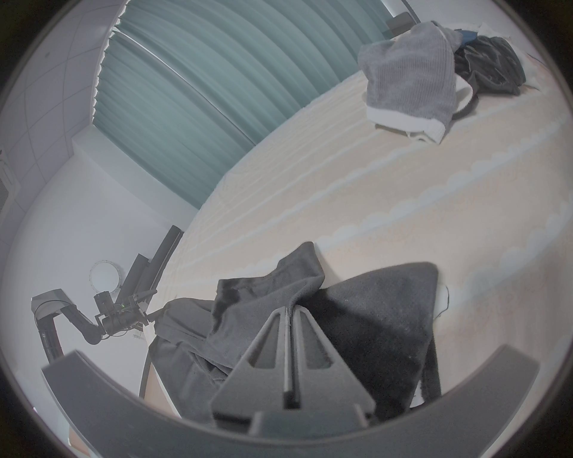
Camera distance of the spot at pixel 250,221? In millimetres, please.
307 millimetres
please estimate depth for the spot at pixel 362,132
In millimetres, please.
218 millimetres
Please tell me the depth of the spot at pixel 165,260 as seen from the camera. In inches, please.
68.9 inches
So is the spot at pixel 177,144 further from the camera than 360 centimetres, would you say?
no
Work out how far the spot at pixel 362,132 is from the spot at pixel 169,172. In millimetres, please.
2440 millimetres
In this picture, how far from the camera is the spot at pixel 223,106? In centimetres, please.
114.8 centimetres
